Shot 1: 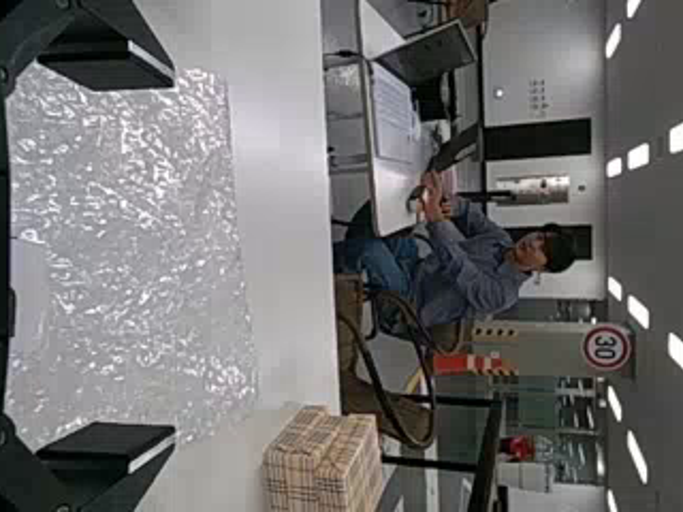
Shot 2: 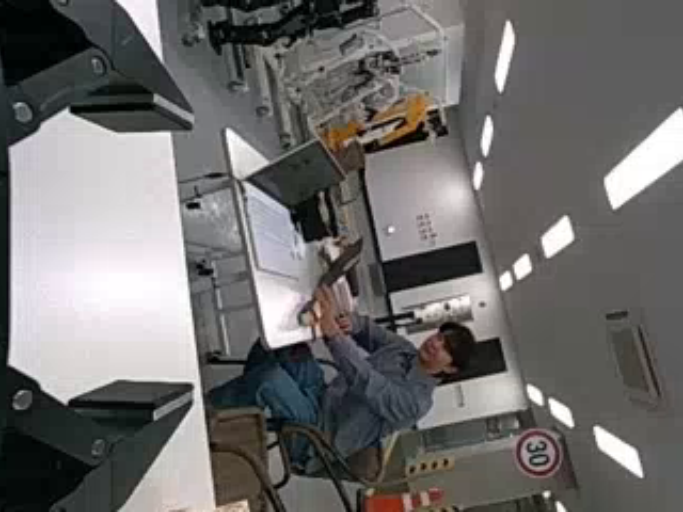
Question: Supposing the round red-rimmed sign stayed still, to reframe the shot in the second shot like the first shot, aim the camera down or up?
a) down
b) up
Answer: a)

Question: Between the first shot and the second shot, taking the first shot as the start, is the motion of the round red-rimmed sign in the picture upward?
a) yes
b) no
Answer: b)

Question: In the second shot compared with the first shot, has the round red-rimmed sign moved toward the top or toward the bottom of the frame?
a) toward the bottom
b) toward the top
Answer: a)

